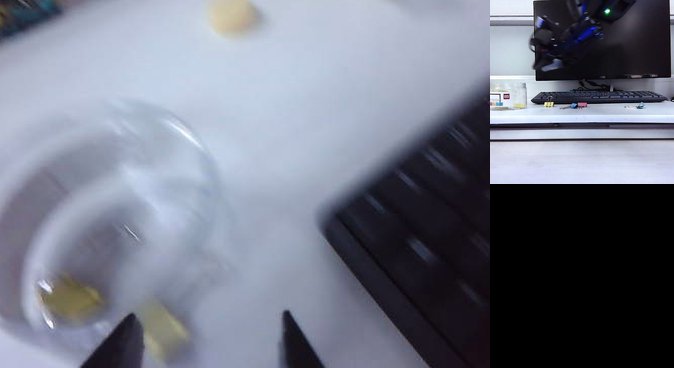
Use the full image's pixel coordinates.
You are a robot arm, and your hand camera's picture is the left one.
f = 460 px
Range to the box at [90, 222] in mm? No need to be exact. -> 240
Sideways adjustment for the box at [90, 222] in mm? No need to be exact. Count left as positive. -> +80
